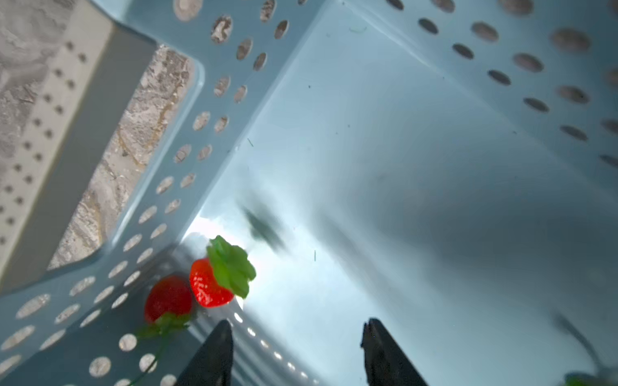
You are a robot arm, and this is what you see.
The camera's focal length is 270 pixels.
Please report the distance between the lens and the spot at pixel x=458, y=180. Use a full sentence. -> The spot at pixel x=458, y=180 lies at roughly 12 cm from the camera.
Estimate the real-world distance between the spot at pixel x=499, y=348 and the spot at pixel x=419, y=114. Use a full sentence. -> The spot at pixel x=499, y=348 and the spot at pixel x=419, y=114 sit about 11 cm from each other.
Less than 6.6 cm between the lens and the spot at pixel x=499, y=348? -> no
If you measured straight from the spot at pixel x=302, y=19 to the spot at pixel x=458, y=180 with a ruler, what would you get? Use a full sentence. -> The segment joining the spot at pixel x=302, y=19 and the spot at pixel x=458, y=180 has a length of 9 cm.
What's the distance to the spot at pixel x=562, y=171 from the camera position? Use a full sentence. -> Measured from the camera, the spot at pixel x=562, y=171 is 12 cm away.
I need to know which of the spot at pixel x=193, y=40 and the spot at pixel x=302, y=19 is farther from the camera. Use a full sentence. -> Between the spot at pixel x=193, y=40 and the spot at pixel x=302, y=19, the more distant from the lens is the spot at pixel x=302, y=19.
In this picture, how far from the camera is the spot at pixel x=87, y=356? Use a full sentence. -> Relative to the camera, the spot at pixel x=87, y=356 sits at a depth of 13 cm.
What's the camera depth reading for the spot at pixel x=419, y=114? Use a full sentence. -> The image puts the spot at pixel x=419, y=114 at a depth of 12 cm.
